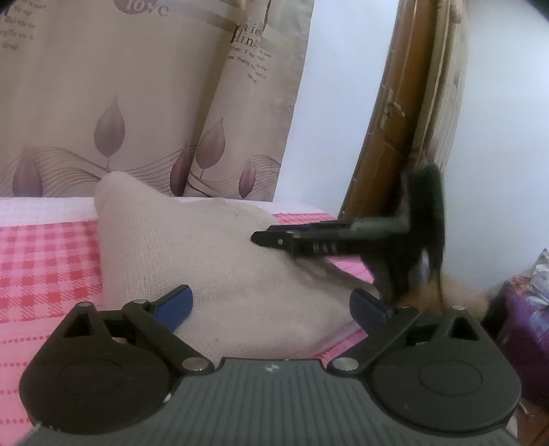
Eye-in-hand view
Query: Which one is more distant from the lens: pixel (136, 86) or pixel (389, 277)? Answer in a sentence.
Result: Comparing how far pixel (136, 86) and pixel (389, 277) are from the camera, the farther is pixel (136, 86).
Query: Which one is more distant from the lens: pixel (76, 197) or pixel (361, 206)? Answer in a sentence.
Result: Comparing how far pixel (76, 197) and pixel (361, 206) are from the camera, the farther is pixel (361, 206).
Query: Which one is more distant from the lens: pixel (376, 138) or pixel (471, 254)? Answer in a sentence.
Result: Comparing how far pixel (376, 138) and pixel (471, 254) are from the camera, the farther is pixel (471, 254).
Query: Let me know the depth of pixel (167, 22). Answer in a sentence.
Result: The scene depth at pixel (167, 22) is 27.9 centimeters.
